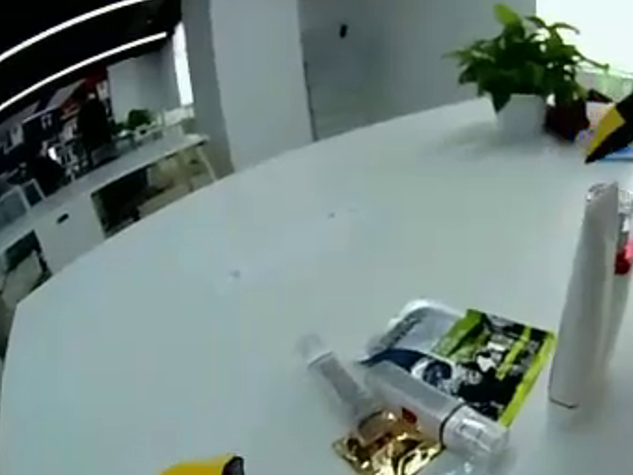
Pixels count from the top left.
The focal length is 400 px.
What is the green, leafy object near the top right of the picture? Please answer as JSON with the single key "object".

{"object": "potted plant"}

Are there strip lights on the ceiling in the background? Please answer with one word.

Yes

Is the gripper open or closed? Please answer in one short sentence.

The gripper is open.

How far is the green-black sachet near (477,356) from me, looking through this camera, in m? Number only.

0.309

